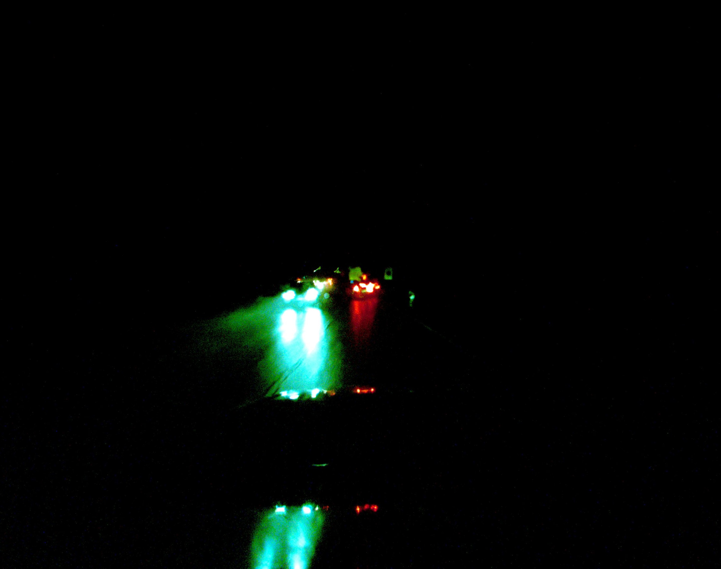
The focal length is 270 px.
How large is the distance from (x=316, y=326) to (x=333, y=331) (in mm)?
1355

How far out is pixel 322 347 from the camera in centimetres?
650

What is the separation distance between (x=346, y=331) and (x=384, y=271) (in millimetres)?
28008

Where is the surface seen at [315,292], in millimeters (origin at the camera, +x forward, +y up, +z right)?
(20435, -756, -3816)

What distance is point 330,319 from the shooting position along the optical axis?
1148 centimetres

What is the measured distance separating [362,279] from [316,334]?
64062 millimetres

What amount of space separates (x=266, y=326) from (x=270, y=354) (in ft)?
14.2

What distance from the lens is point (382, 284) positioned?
119ft

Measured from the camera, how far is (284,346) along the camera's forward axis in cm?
666

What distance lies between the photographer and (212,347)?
686 cm

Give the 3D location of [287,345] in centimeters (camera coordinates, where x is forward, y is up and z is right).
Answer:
(675, -155, -195)

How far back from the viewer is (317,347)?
6439 mm

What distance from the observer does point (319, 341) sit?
7138 millimetres

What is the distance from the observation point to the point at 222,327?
32.9 ft

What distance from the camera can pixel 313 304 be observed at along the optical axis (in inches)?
792

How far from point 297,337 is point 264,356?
6.26 ft

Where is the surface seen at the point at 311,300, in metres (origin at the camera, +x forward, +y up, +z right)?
(20.20, -1.29, -4.05)
